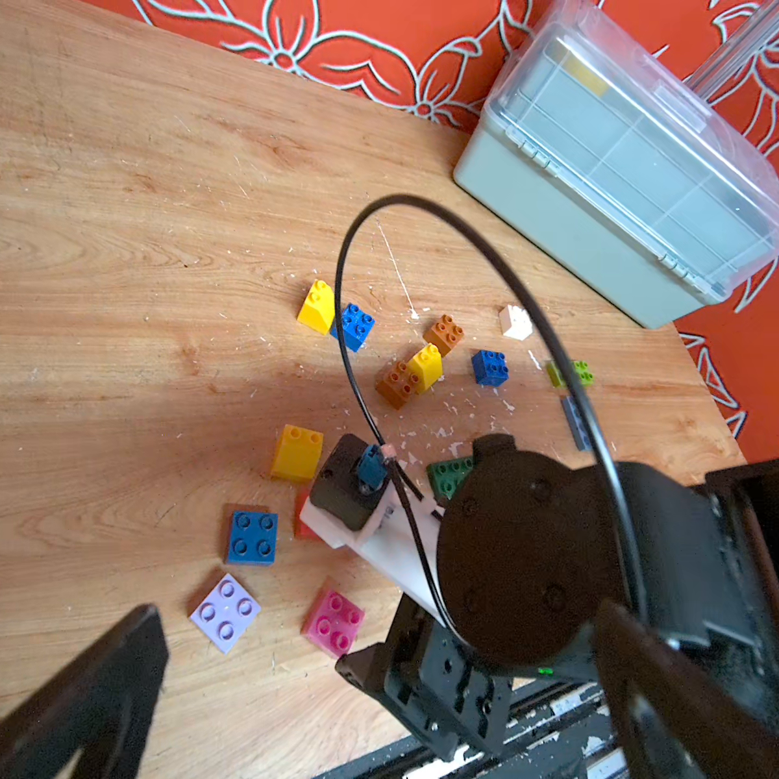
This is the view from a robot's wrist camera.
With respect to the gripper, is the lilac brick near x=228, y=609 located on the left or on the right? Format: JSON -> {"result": "left"}
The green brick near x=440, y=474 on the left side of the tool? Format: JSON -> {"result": false}
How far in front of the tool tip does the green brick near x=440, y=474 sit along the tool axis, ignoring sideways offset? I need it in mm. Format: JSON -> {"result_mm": 262}
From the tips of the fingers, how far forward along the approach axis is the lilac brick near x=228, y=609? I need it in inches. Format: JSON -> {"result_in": 4.9}
